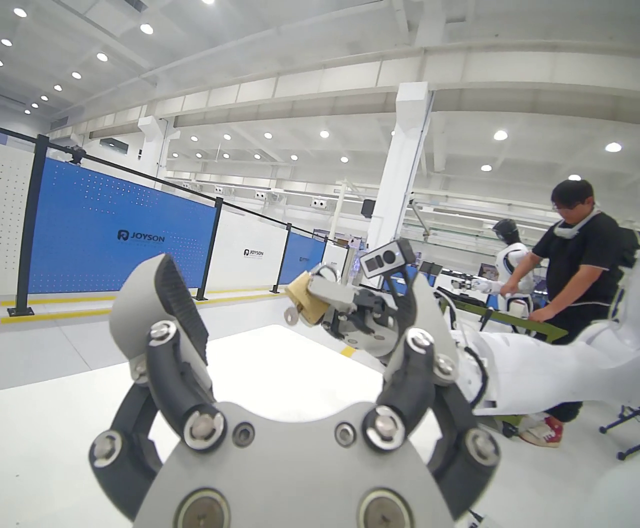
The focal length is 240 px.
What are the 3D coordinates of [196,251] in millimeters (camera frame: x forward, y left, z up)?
(2515, 1124, 159)

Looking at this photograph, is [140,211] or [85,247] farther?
[140,211]

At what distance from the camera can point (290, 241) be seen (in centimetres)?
395.4

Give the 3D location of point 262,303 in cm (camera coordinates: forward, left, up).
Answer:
(314.0, 52.2, -47.8)

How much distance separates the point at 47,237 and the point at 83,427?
6.168ft

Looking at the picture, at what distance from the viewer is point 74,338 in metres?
1.366

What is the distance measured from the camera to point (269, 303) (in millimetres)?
3228

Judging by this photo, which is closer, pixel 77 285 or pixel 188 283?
pixel 77 285

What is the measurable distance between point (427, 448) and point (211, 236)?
261.3 cm

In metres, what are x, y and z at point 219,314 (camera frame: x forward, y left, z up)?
(2.394, 0.831, -0.477)

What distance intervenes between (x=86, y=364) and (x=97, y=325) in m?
0.464

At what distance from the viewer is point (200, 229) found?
248.7 cm

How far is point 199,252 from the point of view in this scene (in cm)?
255.0

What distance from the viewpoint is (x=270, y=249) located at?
358.5cm

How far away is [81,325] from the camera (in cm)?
151.1

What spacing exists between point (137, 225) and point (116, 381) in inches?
77.28

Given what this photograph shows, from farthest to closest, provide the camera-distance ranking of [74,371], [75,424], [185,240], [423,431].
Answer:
1. [185,240]
2. [74,371]
3. [423,431]
4. [75,424]

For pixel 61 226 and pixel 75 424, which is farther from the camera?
pixel 61 226

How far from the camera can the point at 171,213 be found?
7.134 ft

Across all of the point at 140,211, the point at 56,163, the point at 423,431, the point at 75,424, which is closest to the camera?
the point at 75,424

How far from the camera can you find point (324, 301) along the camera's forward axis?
24.0cm

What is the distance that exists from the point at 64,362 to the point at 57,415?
1.282 m

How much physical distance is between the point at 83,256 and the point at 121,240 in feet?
0.945
